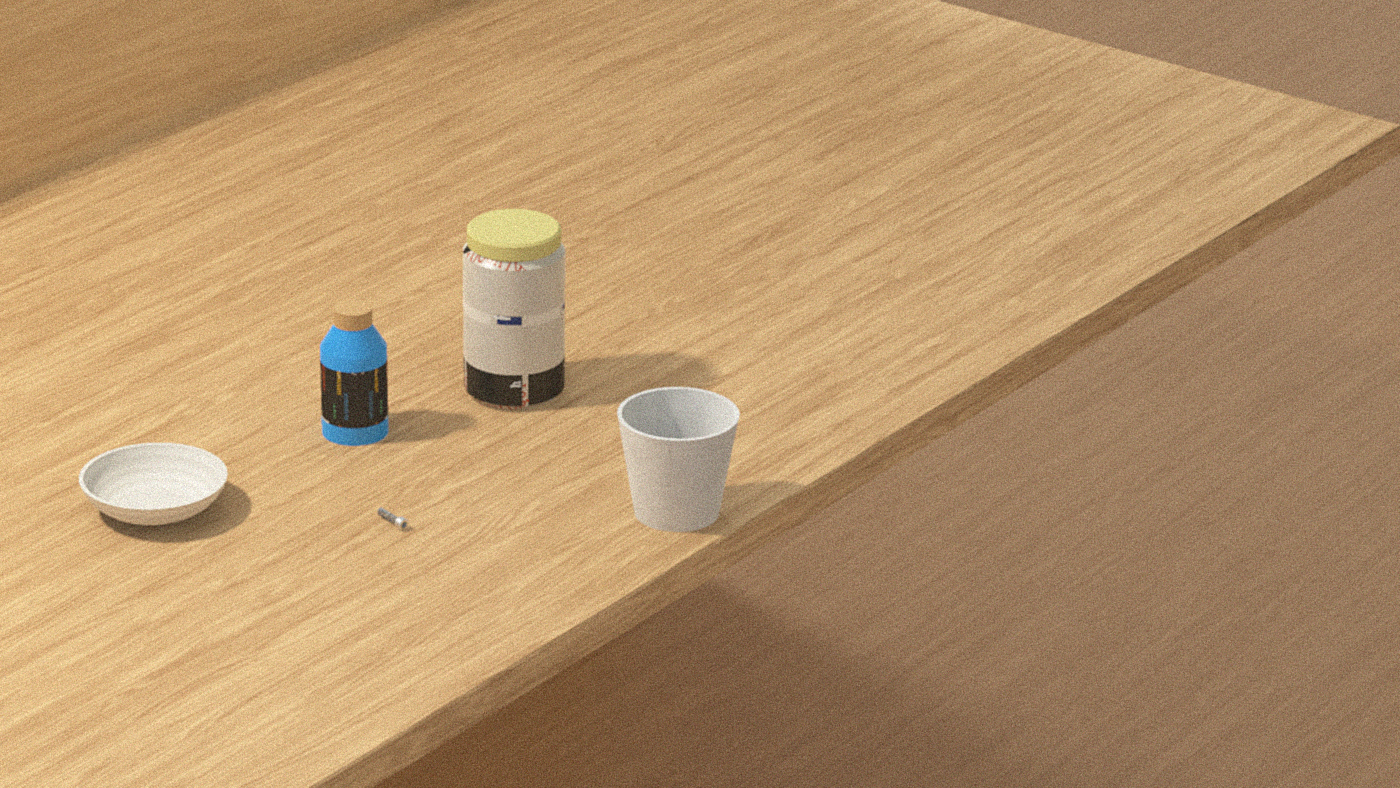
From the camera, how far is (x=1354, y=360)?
16.750ft

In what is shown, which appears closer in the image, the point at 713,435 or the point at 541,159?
the point at 713,435

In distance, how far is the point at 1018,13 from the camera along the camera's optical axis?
6178 mm

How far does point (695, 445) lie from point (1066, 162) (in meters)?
0.814

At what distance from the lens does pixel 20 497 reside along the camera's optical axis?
10.226 feet

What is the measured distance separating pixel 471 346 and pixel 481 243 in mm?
91

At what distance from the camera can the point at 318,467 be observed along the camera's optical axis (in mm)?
3170

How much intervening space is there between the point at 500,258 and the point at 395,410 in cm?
15.4

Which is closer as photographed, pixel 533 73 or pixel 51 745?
pixel 51 745

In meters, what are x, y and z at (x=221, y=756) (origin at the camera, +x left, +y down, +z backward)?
(0.320, 0.242, -2.783)

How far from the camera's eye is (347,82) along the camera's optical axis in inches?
153.09

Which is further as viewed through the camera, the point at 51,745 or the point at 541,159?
the point at 541,159

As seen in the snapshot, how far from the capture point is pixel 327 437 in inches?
126.45

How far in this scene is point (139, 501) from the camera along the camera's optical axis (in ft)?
10.189

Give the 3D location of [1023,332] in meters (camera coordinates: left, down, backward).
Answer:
(-0.265, -0.050, -3.413)

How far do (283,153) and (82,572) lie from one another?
2.623ft

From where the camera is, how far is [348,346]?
3.174 metres
